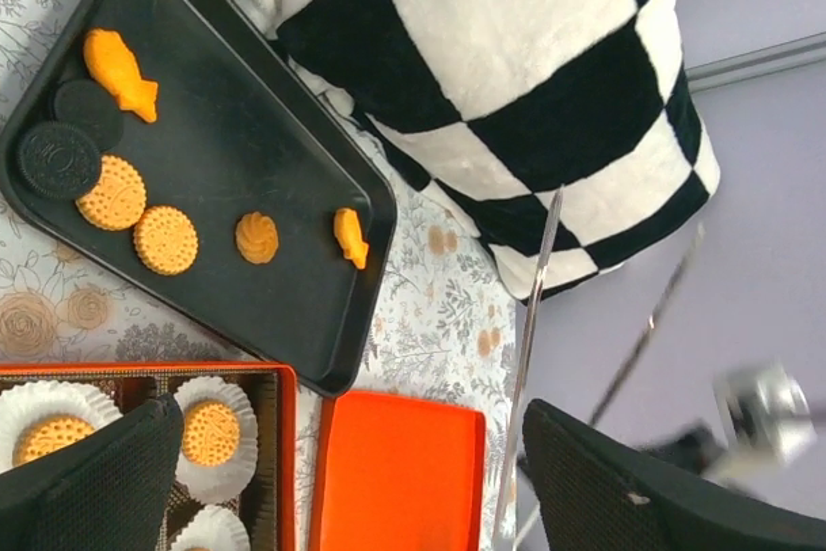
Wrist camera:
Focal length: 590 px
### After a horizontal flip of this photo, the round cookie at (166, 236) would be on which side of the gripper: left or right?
Right

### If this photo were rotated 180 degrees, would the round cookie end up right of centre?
Yes

